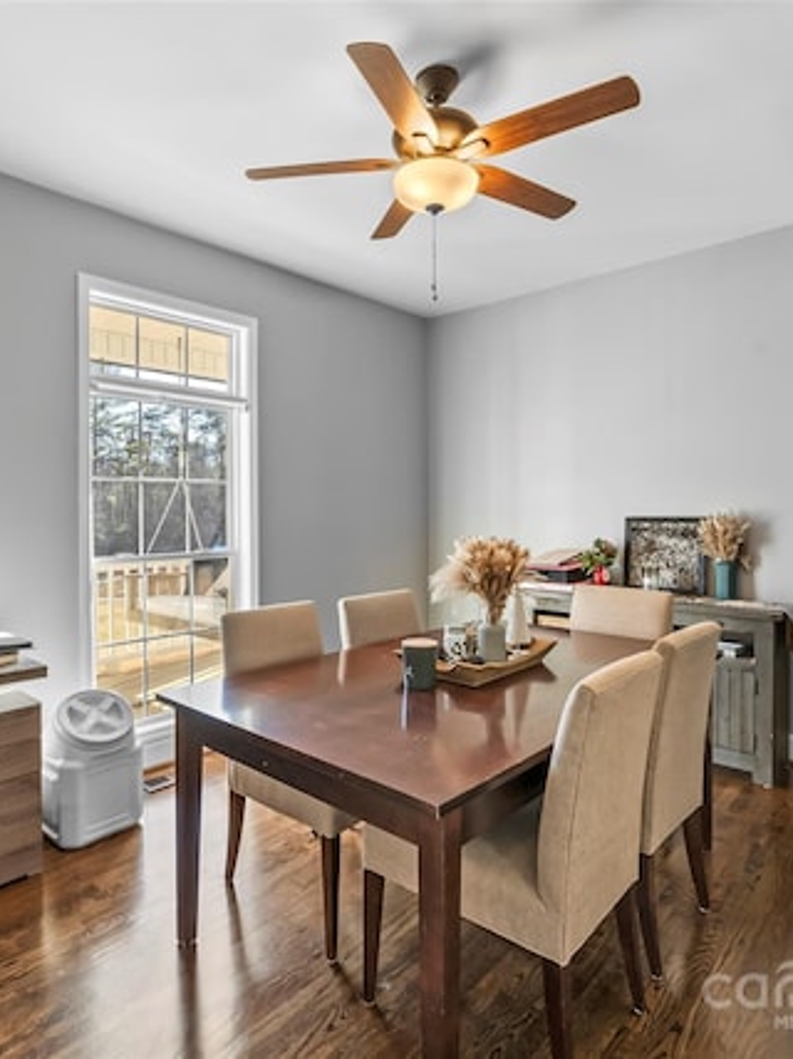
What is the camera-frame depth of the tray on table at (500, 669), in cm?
212.1
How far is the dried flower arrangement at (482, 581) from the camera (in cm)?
223.2
